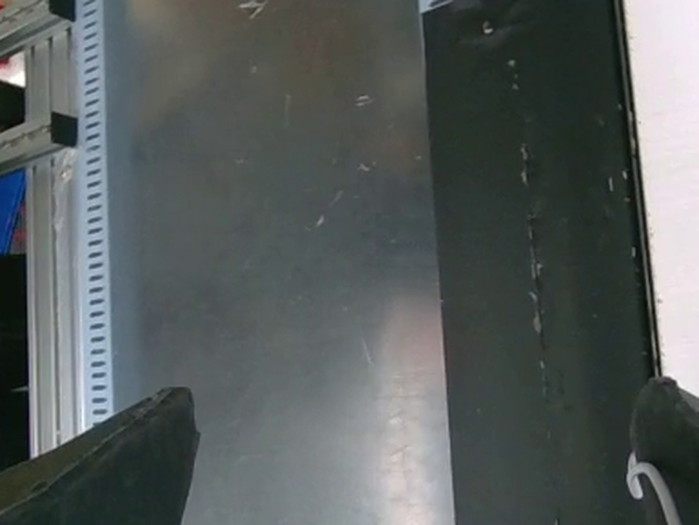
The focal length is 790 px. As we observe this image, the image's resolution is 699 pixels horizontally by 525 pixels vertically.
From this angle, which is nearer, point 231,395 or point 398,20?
point 398,20

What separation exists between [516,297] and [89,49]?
0.497 m

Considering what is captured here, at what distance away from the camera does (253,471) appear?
588mm

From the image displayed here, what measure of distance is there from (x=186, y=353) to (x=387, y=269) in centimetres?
20.6

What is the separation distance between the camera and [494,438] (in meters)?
0.469

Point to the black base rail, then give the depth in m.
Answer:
(540,226), 0.466 m

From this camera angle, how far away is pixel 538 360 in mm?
457

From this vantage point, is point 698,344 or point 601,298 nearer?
point 698,344

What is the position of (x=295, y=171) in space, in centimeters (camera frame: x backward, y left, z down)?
(-59.1, 4.0, -6.7)

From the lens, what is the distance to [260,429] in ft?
1.924

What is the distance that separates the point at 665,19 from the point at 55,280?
580 millimetres

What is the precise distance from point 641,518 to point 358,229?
0.867 feet

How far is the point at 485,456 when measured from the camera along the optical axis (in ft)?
1.549

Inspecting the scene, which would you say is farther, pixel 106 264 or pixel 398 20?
pixel 106 264

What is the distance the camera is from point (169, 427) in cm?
13.6

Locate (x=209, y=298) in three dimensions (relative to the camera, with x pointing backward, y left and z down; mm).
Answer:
(-634, 111, 29)

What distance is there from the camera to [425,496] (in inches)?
19.49

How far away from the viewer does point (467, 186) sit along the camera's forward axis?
499 mm
